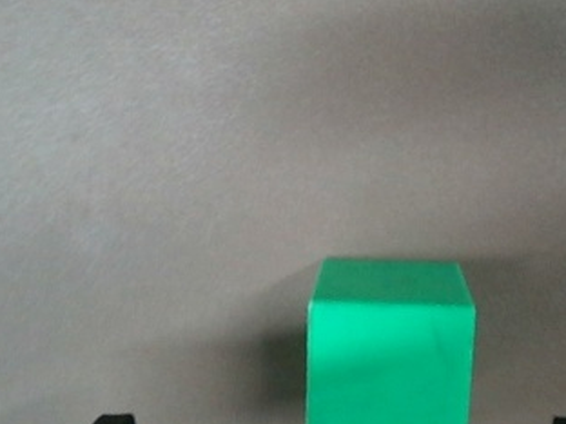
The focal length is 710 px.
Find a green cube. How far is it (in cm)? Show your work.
Location: (390, 323)
Edges: (307, 356), (472, 359)
Span in pixels = √((472 − 307)² + (359 − 356)²) = 165 px
True span ≈ 3.3 cm
Distance from the camera = focal length × true span / span in pixels = 710 × 3.3 / 165 = 14.2 cm
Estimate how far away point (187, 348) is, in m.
0.186
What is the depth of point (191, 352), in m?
0.186
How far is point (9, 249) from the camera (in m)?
0.182
